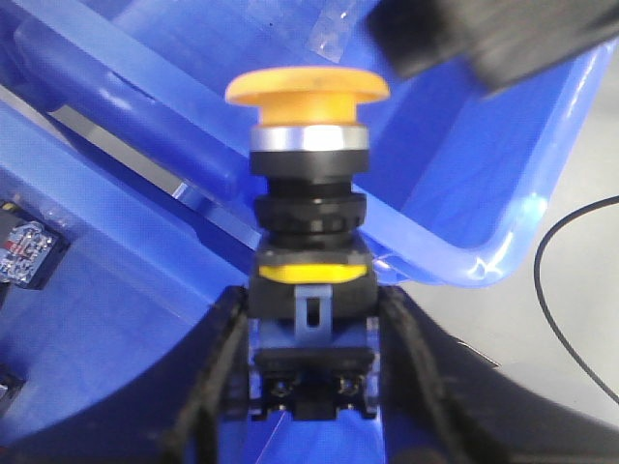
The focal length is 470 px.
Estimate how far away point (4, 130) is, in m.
0.169
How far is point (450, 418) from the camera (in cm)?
6.9
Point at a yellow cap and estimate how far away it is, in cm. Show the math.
Position in the image: (304, 96)
Opposite edges: (225, 96), (388, 96)
Span in the image = 388 - 225 = 163 px
Physical span ~ 3.7 cm
Depth = focal length * physical span / span in the image = 470 * 3.7 / 163 = 10.7 cm
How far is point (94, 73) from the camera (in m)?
0.194
